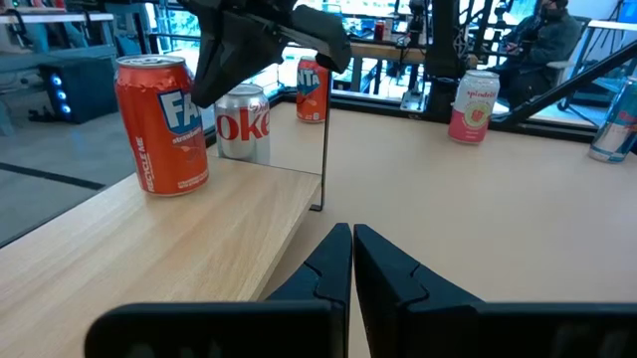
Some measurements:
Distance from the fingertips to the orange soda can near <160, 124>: 23.5 cm.
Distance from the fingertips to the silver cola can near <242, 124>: 30.8 cm.
